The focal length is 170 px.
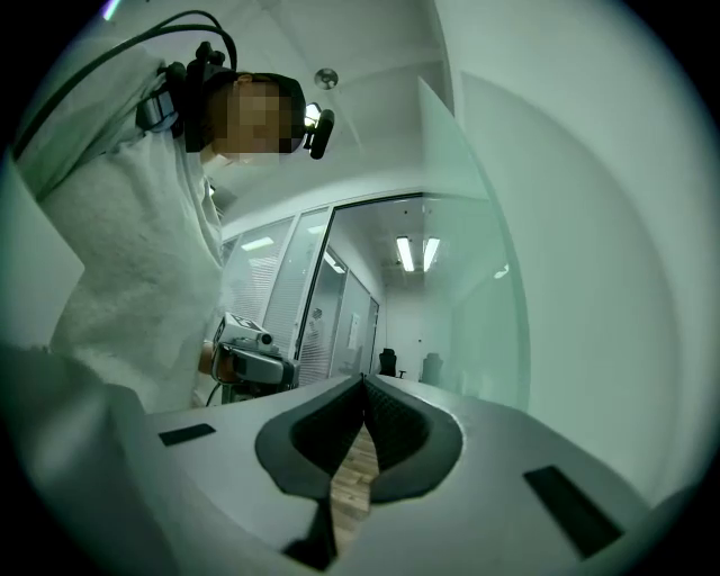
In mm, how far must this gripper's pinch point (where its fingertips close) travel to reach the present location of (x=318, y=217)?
1561

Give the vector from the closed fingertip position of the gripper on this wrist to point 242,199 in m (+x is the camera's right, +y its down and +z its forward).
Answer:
(-2.337, -1.789, 2.631)

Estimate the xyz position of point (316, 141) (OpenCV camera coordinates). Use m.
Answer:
(-0.082, -0.269, 0.250)

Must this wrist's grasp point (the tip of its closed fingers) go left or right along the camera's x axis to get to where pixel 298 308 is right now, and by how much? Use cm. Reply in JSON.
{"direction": "left", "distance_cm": 44.7}

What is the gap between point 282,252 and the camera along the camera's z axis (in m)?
1.487

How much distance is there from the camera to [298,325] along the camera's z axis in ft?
3.741

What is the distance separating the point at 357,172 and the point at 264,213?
1364mm

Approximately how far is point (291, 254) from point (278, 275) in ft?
0.711

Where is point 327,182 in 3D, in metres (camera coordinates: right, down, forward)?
(-0.351, -1.104, 1.609)

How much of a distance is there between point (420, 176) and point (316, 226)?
3.109 feet

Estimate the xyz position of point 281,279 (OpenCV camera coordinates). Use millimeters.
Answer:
(-683, -69, 1382)

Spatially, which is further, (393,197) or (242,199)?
(242,199)

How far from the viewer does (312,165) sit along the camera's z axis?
6.366ft

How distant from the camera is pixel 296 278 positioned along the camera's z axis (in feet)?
4.300

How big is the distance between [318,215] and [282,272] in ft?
2.013

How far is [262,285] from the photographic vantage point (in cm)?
149.6

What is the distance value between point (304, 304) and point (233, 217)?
280.3cm

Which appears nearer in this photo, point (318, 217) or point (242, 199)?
point (318, 217)

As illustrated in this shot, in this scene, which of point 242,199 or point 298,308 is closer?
point 298,308

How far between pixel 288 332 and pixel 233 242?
2036mm

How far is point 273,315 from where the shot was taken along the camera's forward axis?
4.211 feet

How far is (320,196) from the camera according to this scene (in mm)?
1571

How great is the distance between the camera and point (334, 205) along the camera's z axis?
55.81 inches

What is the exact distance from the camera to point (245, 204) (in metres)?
2.533
